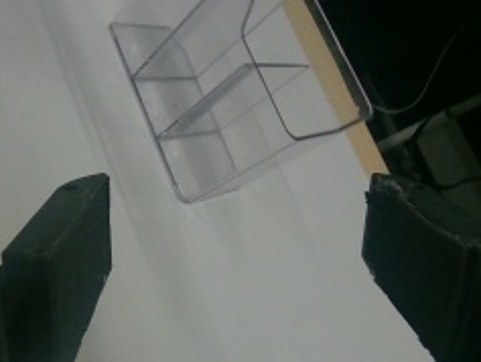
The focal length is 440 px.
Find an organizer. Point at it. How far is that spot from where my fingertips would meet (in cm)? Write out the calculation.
Where the fingertips would meet: at (232, 212), depth ≈ 11.2 cm
Organizer: at (236, 104), depth ≈ 21.0 cm
Forward = object depth - fingertip depth = 21.0 - 11.2 = 9.8 cm
Right of the fingertips ≈ 1.0 cm
Down from the fingertips ≈ -4.4 cm
Straight-line distance = sqrt(forward^2 + right^2 + down^2) = sqrt(9.8^2 + 1.0^2 + (-4.4)^2) = 10.8 cm
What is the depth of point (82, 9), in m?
0.268
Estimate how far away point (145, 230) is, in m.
0.231
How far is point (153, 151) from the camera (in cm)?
25.6
